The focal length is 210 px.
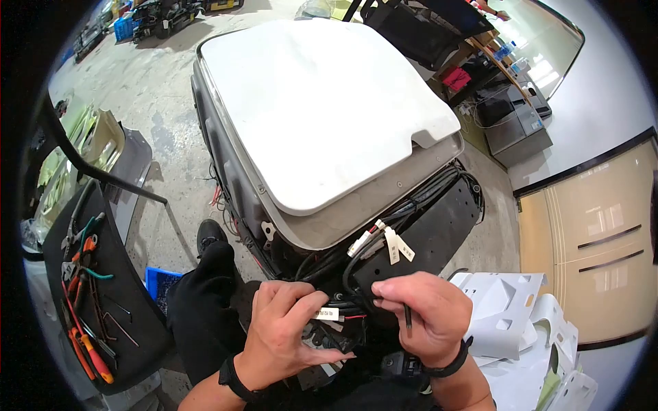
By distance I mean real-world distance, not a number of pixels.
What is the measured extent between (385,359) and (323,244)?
0.528ft

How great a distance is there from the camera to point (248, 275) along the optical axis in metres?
0.69

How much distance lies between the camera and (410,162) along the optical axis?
0.29 metres

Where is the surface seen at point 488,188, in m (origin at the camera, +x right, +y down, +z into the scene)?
(1.356, -0.263, 1.639)

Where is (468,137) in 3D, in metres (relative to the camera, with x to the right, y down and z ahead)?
(1.181, -0.756, 1.666)

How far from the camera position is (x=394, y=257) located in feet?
0.74

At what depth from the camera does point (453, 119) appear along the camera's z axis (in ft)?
1.02

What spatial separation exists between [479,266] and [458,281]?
1.342 ft

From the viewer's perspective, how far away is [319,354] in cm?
19.6

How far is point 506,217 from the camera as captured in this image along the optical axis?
5.392 feet

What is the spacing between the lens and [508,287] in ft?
2.22

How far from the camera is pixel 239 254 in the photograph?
69.3 cm

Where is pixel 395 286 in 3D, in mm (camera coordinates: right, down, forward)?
(37, 51, 145)

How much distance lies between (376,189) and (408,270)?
10.4cm

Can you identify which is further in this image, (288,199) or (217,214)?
(217,214)

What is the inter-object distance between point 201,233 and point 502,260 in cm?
202.3

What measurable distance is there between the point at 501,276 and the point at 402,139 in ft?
3.13

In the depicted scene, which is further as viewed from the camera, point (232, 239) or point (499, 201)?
point (499, 201)

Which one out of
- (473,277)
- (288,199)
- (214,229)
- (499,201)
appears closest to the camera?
(288,199)

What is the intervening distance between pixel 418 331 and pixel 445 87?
2395 millimetres

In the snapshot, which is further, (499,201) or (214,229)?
(499,201)

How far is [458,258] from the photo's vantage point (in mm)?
1141

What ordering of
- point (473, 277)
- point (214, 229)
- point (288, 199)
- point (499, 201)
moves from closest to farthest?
1. point (288, 199)
2. point (214, 229)
3. point (473, 277)
4. point (499, 201)
